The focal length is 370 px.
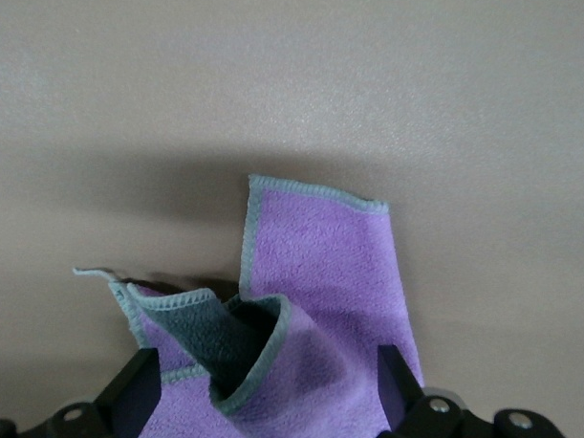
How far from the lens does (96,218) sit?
6.89 inches

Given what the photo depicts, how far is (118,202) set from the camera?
0.173 meters

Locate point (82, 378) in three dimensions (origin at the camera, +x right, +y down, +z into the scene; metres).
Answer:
(-0.108, 0.082, 0.191)

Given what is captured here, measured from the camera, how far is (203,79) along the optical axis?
6.39 inches

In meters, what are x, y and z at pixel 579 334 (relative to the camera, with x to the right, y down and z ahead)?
(0.140, 0.056, 0.178)

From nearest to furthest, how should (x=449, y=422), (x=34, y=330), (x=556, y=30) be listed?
(x=449, y=422) → (x=556, y=30) → (x=34, y=330)

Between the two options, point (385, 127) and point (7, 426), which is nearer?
point (7, 426)

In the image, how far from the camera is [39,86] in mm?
165

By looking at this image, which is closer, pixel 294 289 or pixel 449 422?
pixel 449 422

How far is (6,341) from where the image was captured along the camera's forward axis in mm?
188

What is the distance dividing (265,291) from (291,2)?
5.04 inches

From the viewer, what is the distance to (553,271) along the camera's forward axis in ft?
0.566

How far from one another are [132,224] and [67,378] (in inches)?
3.61

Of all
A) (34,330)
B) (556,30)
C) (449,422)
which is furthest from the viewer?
(34,330)

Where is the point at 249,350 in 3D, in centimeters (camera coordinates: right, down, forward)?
(-1.8, 5.6, 15.7)

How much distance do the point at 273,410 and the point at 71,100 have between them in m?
0.159

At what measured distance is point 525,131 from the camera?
16.2 cm

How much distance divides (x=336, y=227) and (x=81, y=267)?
0.410ft

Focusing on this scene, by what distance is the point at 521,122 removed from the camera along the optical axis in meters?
0.161

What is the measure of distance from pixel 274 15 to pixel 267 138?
0.169 feet

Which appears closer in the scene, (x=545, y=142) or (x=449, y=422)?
(x=449, y=422)

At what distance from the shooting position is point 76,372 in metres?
0.190

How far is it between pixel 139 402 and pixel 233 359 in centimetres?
3.8
